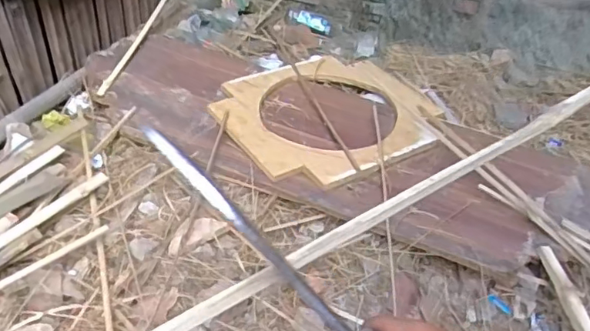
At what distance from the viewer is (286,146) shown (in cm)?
119.3

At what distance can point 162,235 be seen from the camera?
1.034 metres

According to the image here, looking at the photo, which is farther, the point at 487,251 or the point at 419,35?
the point at 419,35

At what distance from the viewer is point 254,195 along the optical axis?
44.03 inches

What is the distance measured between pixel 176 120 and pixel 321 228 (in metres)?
0.445

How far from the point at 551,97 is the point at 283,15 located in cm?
82.1

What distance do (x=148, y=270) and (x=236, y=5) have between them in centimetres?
106.4

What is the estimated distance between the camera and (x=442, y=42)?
1654mm

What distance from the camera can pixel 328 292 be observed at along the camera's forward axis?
39.45 inches

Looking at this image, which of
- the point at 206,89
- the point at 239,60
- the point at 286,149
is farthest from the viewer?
the point at 239,60

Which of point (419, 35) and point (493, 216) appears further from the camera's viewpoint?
point (419, 35)

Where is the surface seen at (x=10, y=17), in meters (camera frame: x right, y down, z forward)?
(-0.619, -0.323, 1.183)

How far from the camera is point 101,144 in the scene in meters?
1.199

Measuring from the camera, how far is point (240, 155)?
45.93 inches

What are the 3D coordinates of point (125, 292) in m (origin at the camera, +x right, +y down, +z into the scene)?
(-0.294, 0.220, 0.940)

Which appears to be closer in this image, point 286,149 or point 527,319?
point 527,319

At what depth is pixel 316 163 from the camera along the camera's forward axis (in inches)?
45.07

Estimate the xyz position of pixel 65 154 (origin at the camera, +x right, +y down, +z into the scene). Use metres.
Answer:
(-0.484, -0.024, 1.150)

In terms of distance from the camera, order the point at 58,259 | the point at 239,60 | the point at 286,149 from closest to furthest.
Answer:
the point at 58,259 → the point at 286,149 → the point at 239,60

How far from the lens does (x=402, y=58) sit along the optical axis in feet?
5.179

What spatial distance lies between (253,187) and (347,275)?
26.8 centimetres

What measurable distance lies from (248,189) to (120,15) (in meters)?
0.755

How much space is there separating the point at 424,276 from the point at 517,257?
0.168 m
